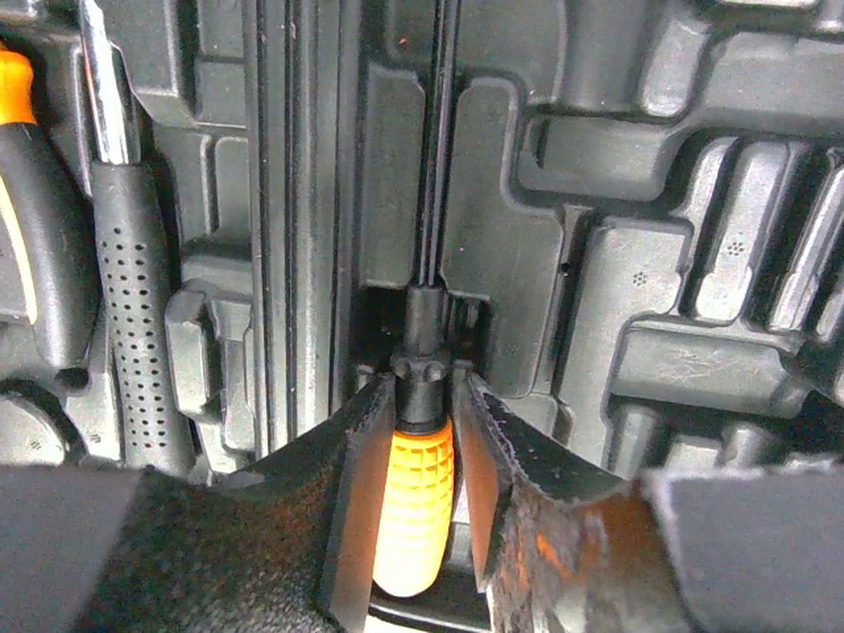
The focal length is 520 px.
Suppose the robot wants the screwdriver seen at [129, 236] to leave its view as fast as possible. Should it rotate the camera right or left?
Right
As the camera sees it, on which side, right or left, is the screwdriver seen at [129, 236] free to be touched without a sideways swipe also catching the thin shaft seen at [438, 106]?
Left
